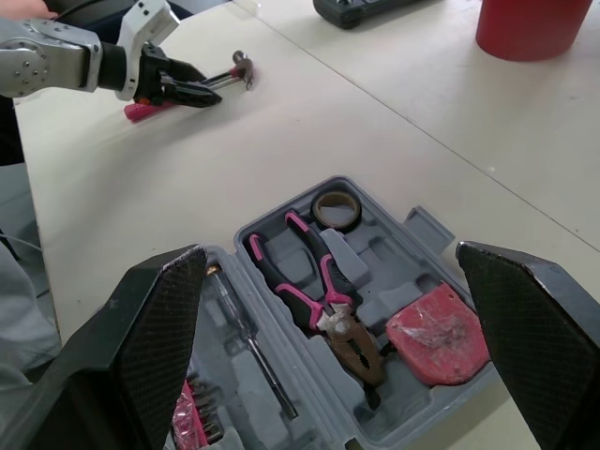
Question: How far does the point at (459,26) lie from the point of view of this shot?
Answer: 49.8cm.

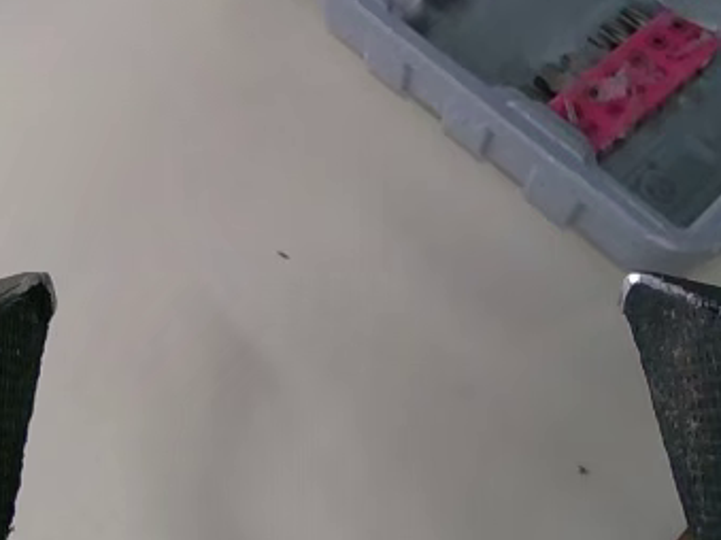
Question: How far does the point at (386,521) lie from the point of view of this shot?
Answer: 15.9cm.

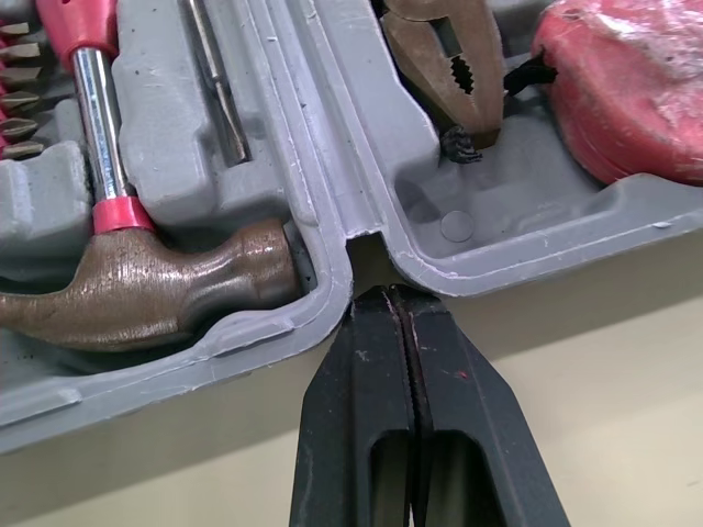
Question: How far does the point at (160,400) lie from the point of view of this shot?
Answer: 8.4cm.

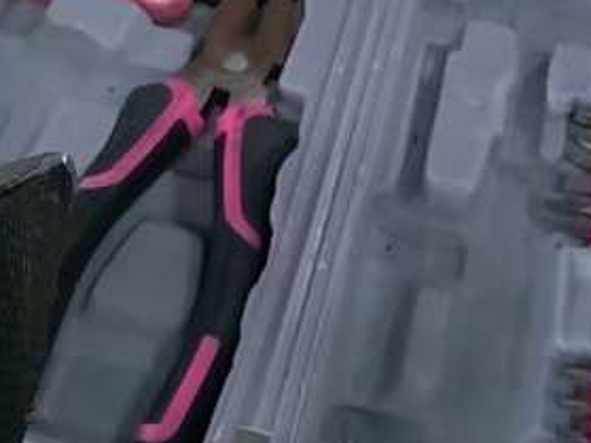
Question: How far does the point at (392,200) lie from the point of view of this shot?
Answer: 22.9cm.

